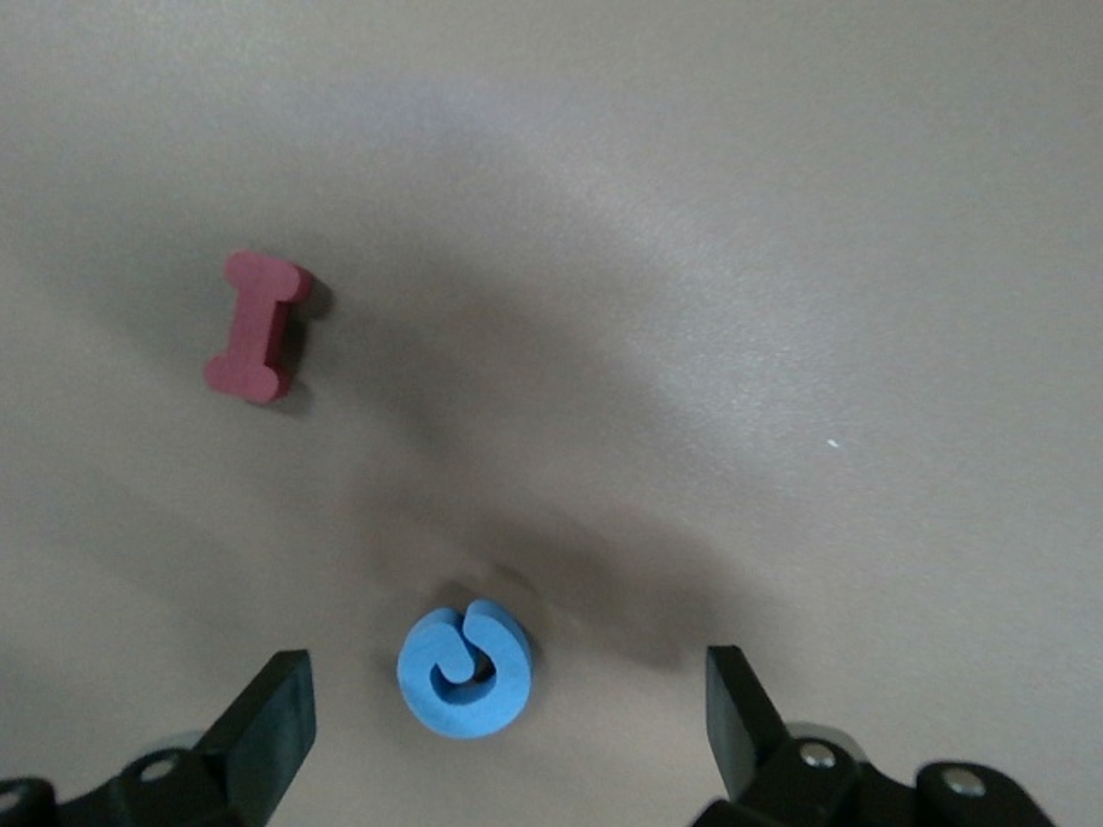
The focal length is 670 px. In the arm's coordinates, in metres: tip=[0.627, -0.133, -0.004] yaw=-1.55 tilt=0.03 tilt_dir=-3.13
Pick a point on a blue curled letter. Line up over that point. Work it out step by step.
Blue curled letter: pixel (457, 705)
Going straight down, the gripper lands at: (511, 658)
Offset right in the picture ~ -0.012 m
Offset up in the picture ~ -0.004 m
Picture right, in the arm's axes = (cos(yaw), sin(yaw)) = (cos(-1.55), sin(-1.55)) = (0.021, -1.000)
Picture up, in the arm's axes = (-sin(yaw), cos(yaw)) = (1.000, 0.021)
Move = offset right * picture right + offset up * picture up = -0.012 * (0.021, -1.000) + (-0.004) * (1.000, 0.021) = (-0.004, 0.012) m
New position = tip + move = (0.627, -0.133) + (-0.004, 0.012) = (0.623, -0.121) m
Length of the move = sqrt((-0.004)**2 + 0.012**2) = 0.013 m
Lined up before the move (within 0.02 m)? 0.013 < 0.02, so yes
